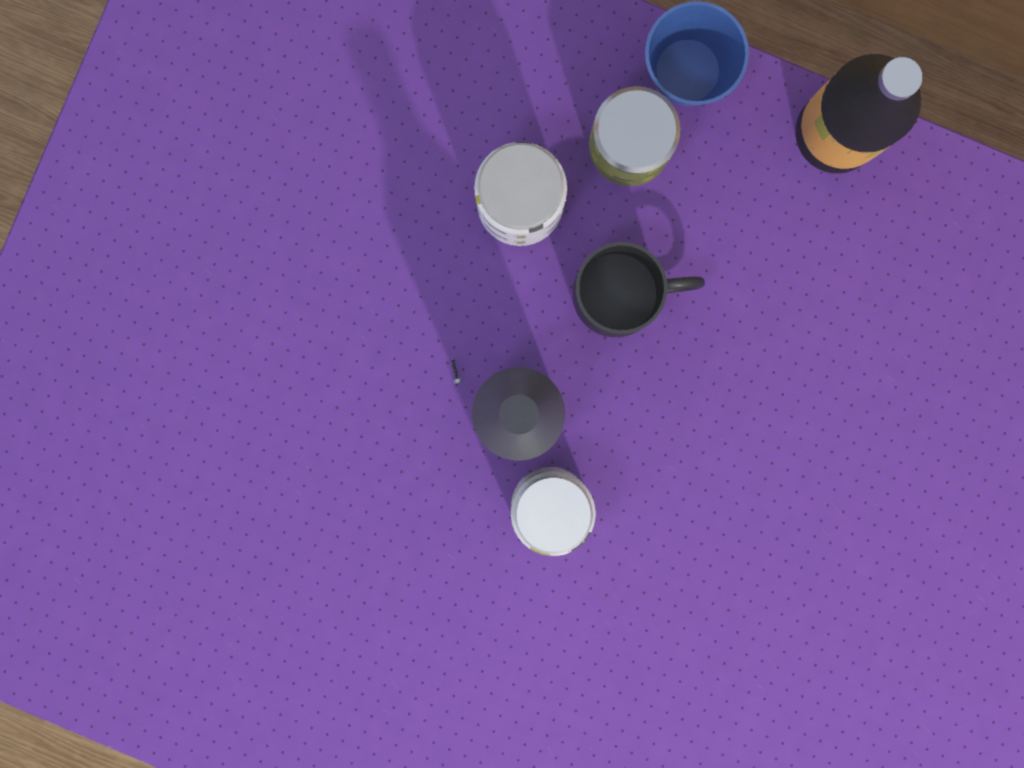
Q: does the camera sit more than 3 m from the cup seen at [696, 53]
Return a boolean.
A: False
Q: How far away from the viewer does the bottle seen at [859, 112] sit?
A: ~1.57 m.
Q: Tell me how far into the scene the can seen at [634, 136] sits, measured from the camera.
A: ~1.68 m.
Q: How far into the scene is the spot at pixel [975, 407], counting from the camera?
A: ~1.79 m.
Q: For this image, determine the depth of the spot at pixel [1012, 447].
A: ~1.79 m.
